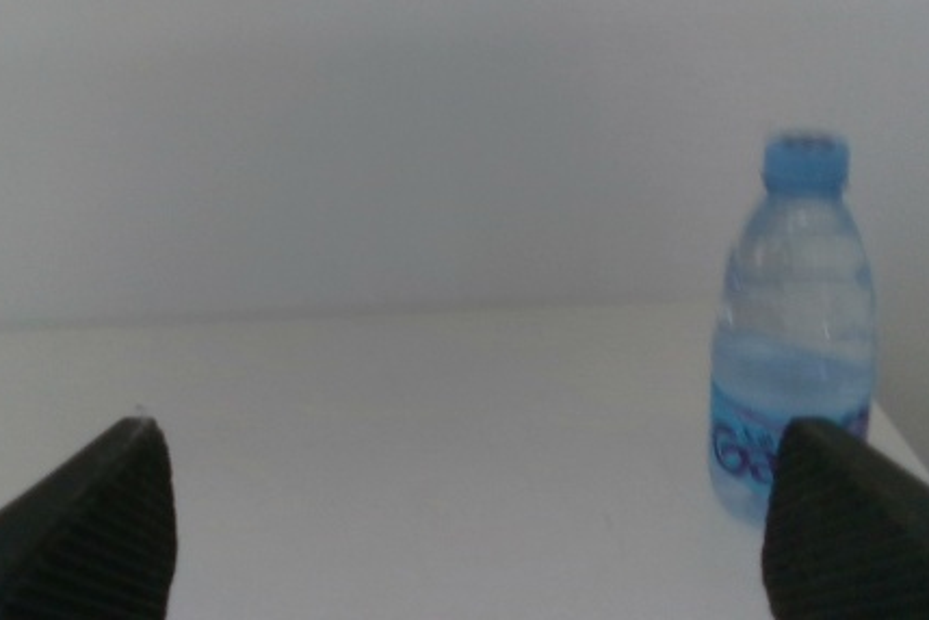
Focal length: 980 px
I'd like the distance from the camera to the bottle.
approx. 382 mm
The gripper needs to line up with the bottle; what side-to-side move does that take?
right: 141 mm
